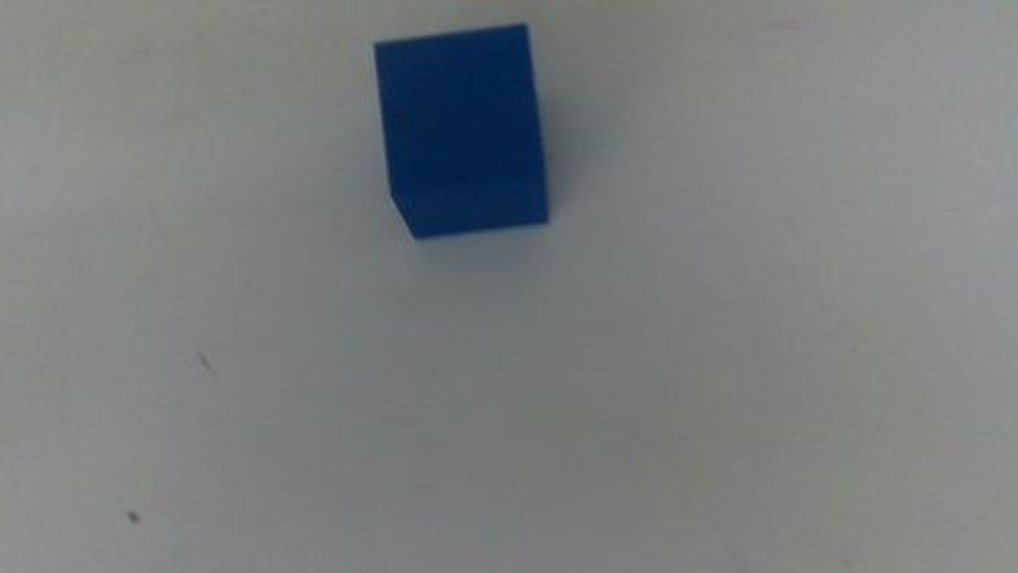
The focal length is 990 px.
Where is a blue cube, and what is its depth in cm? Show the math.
Location: (468, 177)
Edges: (386, 141), (539, 122)
Size in the image = sqrt((539 - 386)^2 + (141 - 122)^2) = 154 px
Real size: about 4.8 cm
Depth = focal length * real size / size in the image = 990 * 4.8 / 154 = 30.9 cm
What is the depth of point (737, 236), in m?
0.352
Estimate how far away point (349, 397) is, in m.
0.355
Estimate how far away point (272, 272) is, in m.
0.364
